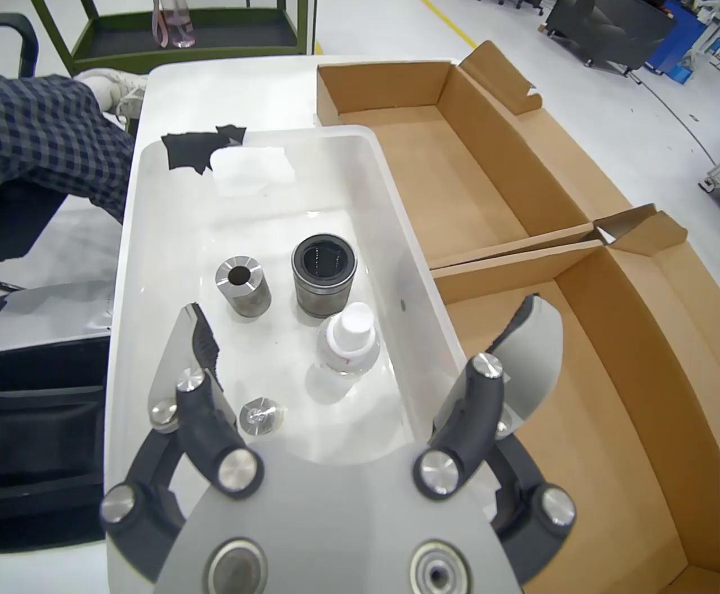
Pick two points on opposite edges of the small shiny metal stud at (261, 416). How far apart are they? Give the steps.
Real span ≈ 2.5 cm
Edges: (254, 399), (268, 433)
Span in the image = sqrt((268 - 254)^2 + (433 - 399)^2) = 37 px
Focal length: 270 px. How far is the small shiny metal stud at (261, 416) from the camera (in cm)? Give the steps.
Depth = focal length * real span / span in the image = 270 * 2.5 / 37 = 18.2 cm
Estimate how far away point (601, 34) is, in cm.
222.8
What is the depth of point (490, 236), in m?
0.329
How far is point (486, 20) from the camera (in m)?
2.558
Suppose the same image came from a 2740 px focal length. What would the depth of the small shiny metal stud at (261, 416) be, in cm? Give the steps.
Depth = focal length * real span / span in the image = 2740 * 2.5 / 37 = 185.1 cm
